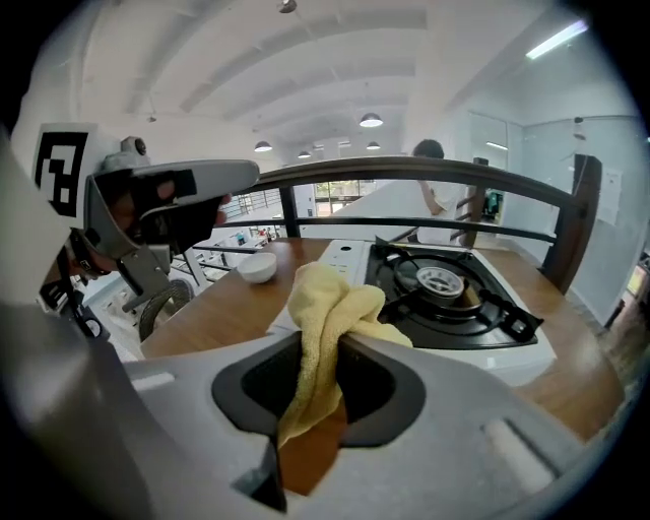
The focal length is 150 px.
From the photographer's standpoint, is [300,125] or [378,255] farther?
[300,125]

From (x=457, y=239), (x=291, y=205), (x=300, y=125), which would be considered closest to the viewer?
(x=291, y=205)

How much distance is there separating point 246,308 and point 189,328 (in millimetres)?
129

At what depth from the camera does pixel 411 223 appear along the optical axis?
547 mm

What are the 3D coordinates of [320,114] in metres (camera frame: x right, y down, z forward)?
(-0.062, -4.453, 3.775)

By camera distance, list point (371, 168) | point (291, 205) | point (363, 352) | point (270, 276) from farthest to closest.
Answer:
point (291, 205)
point (371, 168)
point (270, 276)
point (363, 352)

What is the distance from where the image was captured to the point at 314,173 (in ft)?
1.82

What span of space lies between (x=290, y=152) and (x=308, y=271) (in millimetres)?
7512

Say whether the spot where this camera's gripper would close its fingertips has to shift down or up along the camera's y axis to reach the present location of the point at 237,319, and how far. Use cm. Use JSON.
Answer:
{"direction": "down", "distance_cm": 6.5}

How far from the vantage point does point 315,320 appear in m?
0.09

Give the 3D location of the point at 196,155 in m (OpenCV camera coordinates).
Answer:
(-3.643, -2.937, 3.226)

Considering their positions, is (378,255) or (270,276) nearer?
(378,255)

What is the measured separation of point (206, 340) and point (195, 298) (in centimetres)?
16.1

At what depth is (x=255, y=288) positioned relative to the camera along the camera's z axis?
34.0cm

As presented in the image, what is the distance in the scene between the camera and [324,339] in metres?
0.09

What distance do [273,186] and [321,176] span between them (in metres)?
0.23

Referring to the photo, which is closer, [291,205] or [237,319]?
[237,319]

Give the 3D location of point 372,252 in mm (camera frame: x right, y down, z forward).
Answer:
(93, -9, 281)

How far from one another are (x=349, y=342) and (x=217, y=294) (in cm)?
36.8

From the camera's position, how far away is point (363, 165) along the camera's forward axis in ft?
1.60

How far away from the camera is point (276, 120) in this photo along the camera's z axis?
3.83 m

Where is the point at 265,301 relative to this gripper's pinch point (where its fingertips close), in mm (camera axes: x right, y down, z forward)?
(-111, 38, 196)

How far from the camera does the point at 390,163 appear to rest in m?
0.46

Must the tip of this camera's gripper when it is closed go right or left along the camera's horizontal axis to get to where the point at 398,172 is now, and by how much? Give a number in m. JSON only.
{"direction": "right", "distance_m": 0.272}

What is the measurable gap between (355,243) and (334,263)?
0.317 ft

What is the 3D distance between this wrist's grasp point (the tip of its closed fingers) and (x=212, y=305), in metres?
0.31

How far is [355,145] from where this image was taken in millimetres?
5202
